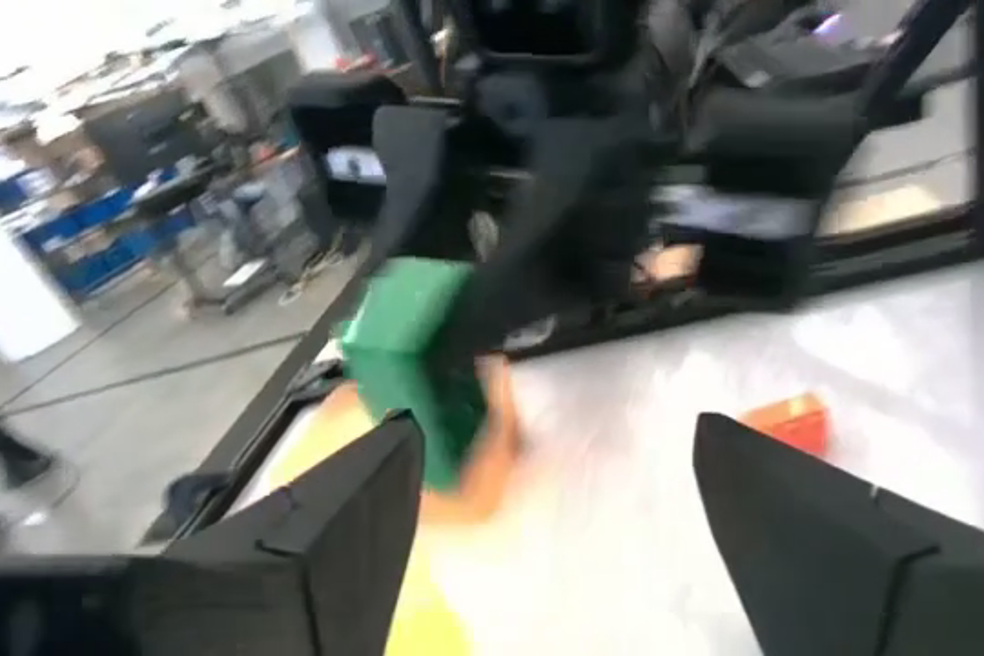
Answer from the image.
**If you stood facing the lens, would the green block at pixel <387, 336> be on your right compared to the orange block at pixel <791, 420>?**
yes

**Which would a tape measure from the camera show a bigger reading for, the orange block at pixel <791, 420> or the green block at pixel <387, 336>?**
the orange block

**To shift a zoomed-in viewing window from the green block at pixel <387, 336> over to the orange block at pixel <791, 420>, would the window move right or left?**
right

